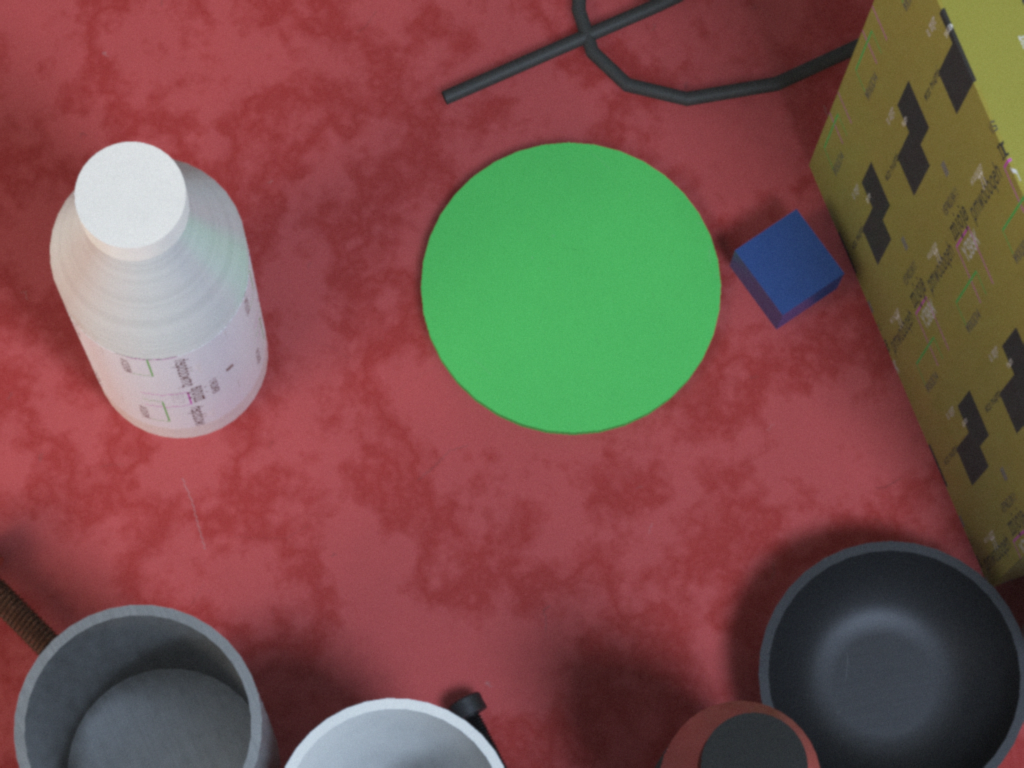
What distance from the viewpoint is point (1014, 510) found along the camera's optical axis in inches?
37.12

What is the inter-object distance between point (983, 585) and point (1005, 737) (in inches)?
1.89

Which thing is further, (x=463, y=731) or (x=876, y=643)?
(x=876, y=643)

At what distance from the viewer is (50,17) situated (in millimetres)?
1048

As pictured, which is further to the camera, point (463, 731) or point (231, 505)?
point (231, 505)

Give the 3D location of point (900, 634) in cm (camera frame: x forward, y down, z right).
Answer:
(100.3, 8.0, 12.5)

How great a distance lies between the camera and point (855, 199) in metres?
0.996

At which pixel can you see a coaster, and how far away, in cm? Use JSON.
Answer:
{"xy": [570, 288], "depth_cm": 102.7}

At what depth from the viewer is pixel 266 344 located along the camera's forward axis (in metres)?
1.016

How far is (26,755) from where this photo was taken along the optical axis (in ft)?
2.885

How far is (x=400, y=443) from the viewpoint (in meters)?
1.017

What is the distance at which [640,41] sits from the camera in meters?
1.051

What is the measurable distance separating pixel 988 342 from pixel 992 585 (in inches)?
5.08

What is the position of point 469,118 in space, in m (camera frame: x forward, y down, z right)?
(1.043, -0.089, -0.014)

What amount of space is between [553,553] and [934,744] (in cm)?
13.6

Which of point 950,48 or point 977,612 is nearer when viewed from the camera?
point 950,48

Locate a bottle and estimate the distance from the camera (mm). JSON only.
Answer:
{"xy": [161, 291], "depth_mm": 875}

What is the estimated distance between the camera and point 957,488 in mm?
1003

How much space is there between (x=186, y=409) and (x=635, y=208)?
0.167 metres
